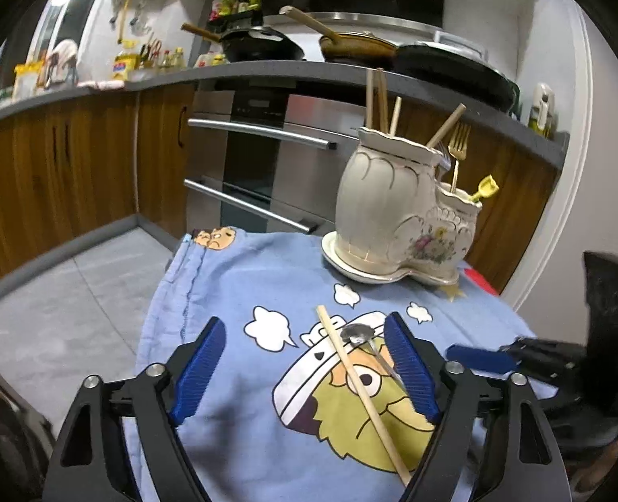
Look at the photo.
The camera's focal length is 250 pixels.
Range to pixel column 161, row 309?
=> roughly 16 centimetres
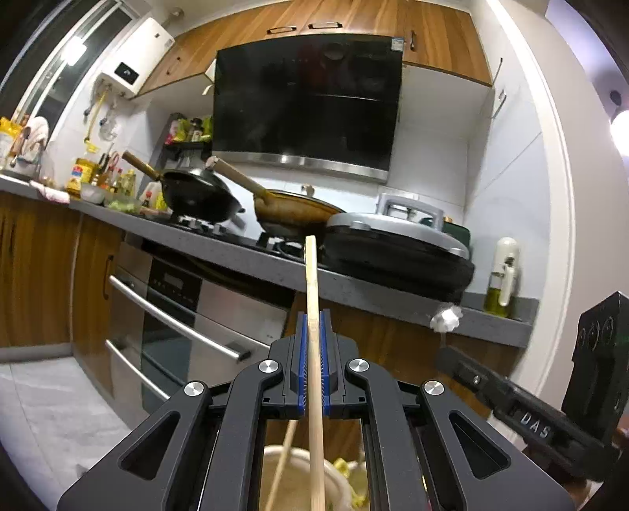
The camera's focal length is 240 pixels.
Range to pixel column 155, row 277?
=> roughly 51 centimetres
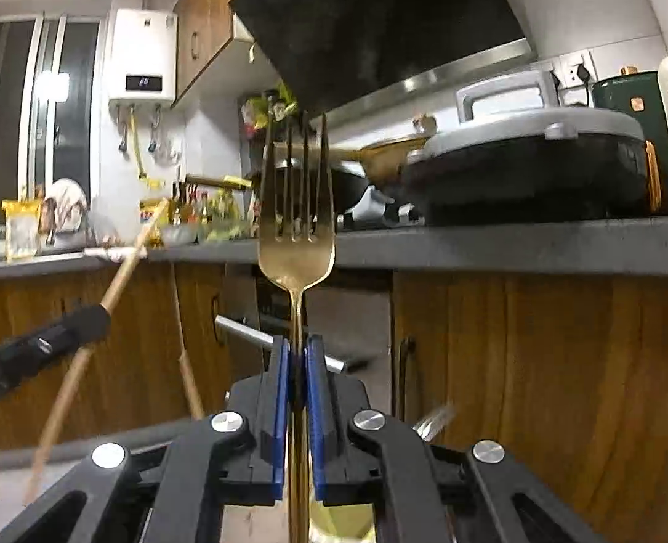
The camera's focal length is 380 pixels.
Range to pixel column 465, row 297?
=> roughly 41 centimetres
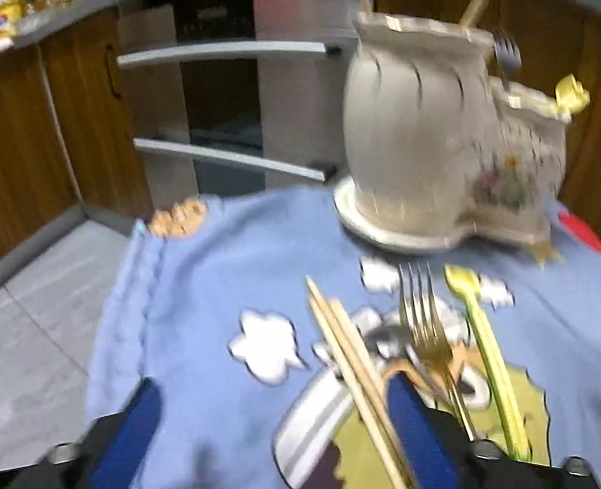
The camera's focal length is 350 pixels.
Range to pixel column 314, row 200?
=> roughly 28 centimetres
